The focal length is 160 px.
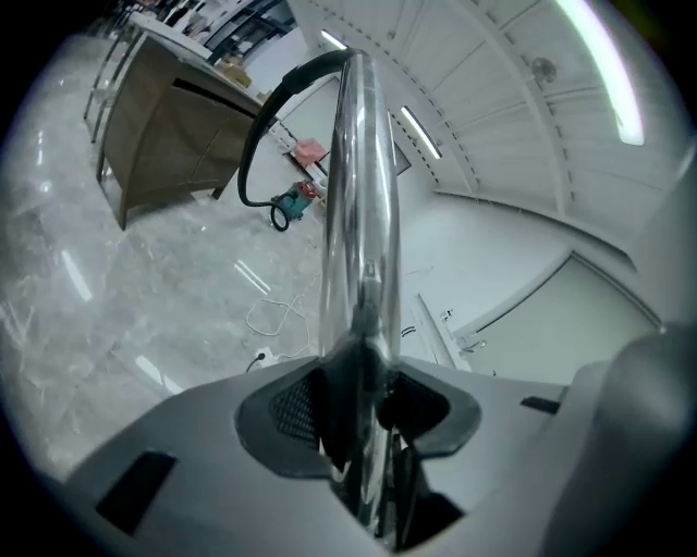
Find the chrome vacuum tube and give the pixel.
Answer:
(358, 196)

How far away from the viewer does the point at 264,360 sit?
72.2cm

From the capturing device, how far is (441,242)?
256.2cm

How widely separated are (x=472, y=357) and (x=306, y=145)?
5.305 meters

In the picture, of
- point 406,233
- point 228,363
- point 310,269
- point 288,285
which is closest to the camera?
point 228,363

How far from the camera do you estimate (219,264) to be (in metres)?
0.792

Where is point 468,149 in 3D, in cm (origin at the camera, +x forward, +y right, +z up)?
(205.0, 204.5, 224.4)

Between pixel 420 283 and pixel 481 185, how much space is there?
2.449 metres

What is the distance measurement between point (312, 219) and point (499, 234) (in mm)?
2790

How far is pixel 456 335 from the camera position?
144.4 centimetres

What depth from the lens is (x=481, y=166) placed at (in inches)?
81.99

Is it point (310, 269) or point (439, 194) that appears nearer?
point (310, 269)

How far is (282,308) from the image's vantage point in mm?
1039

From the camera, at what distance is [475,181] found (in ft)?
8.060

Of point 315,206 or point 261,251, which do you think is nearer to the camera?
point 261,251

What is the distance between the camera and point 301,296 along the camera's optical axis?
4.186 feet

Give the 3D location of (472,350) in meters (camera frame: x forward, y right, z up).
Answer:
(1.150, 1.031, -0.625)

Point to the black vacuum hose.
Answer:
(254, 126)

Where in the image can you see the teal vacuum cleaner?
(292, 202)

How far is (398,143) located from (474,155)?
2.457 meters
